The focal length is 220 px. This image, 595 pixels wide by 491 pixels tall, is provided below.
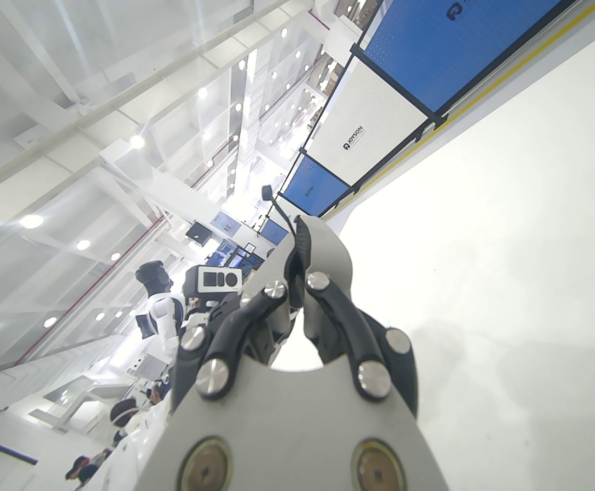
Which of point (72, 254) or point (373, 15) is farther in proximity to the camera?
point (72, 254)

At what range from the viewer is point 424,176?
41.3cm

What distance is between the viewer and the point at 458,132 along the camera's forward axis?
157.1 centimetres

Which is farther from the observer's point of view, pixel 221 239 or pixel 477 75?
pixel 221 239

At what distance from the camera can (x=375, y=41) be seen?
1732 millimetres

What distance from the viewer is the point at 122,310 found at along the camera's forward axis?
7.689 m

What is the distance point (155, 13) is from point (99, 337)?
385.77 inches

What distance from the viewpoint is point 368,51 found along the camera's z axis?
70.73 inches

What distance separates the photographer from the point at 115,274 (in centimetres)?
680.0

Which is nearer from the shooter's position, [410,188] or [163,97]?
[410,188]

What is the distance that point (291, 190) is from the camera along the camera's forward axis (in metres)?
3.534

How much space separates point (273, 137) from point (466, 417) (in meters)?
8.865

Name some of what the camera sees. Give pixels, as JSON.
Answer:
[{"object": "thin black plastic zip tie", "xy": [268, 191]}]

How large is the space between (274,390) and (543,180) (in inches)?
12.07

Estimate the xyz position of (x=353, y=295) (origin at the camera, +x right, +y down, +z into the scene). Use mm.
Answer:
(97, 113, 386)

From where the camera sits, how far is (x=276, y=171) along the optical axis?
829.1cm

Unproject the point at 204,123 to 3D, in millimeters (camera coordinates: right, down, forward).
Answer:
(-3109, -3534, 6651)

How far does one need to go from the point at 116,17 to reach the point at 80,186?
3855 mm
